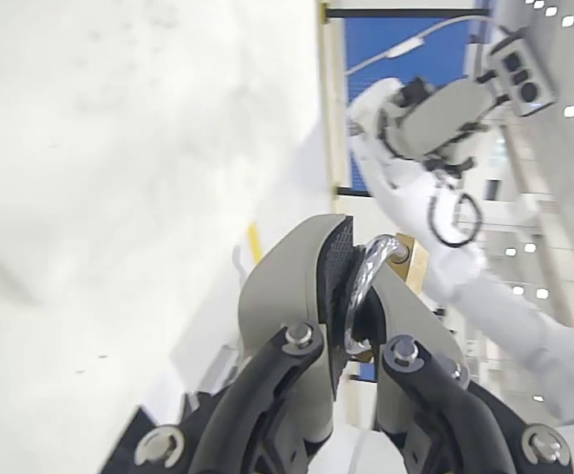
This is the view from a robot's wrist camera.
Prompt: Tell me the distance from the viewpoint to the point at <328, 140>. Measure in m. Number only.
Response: 3.44

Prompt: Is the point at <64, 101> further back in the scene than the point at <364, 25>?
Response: no

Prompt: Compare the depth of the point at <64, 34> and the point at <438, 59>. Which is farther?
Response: point at <438, 59>

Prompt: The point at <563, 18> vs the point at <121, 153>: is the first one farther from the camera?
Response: yes

